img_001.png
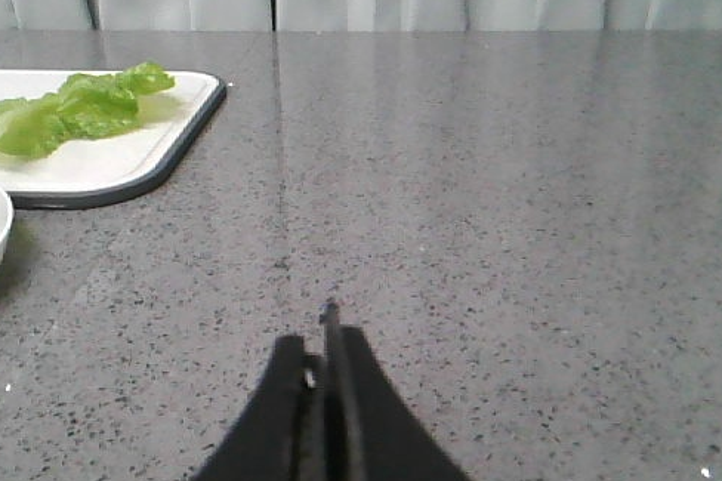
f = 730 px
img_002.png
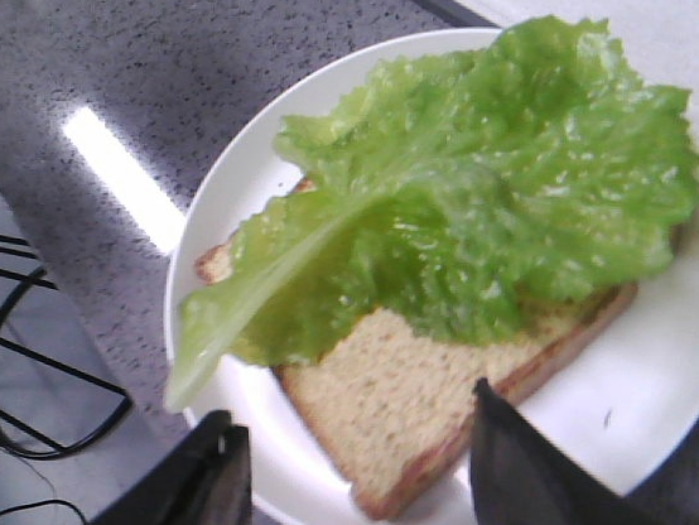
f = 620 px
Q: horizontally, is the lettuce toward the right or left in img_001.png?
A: left
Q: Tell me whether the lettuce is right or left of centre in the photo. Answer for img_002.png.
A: right
